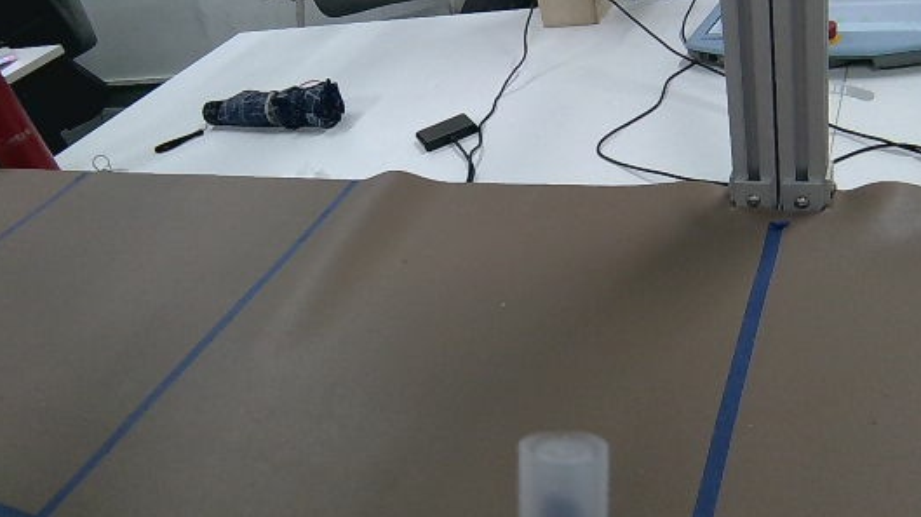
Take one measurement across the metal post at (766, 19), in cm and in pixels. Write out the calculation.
Physical size ≈ 6.3 cm
Endpoints: (721, 20), (828, 18)
Size in the image = √((828 - 721)² + (20 - 18)²) = 107 px
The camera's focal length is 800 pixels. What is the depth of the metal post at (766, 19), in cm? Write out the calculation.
Depth = focal length · physical size / size in the image = 800 · 6.3 / 107 = 47.1 cm
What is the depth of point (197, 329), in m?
0.65
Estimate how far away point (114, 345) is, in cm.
65.8
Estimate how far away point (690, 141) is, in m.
0.90
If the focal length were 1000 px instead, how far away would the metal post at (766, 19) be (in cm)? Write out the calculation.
Depth = focal length · physical size / size in the image = 1000 · 6.3 / 107 = 58.9 cm
